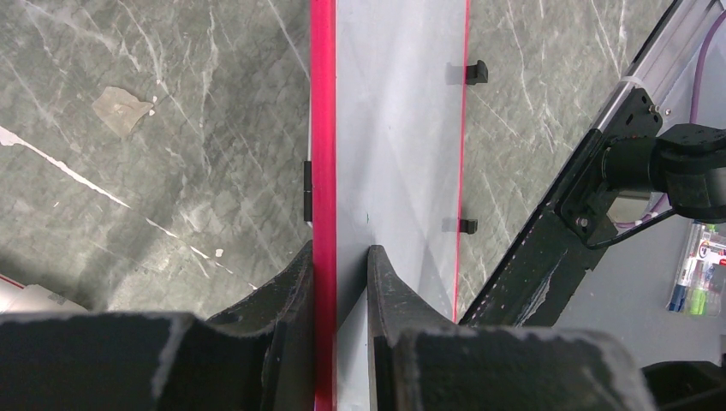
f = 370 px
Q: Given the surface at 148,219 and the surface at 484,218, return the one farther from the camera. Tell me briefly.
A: The surface at 484,218, by depth.
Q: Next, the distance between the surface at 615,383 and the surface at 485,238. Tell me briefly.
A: About 396 millimetres, straight-line.
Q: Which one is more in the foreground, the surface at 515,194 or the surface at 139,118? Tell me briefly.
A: Pretty sure it's the surface at 139,118.
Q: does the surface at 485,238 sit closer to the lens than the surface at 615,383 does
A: No.
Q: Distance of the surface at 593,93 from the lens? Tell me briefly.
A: It's 445 millimetres away.
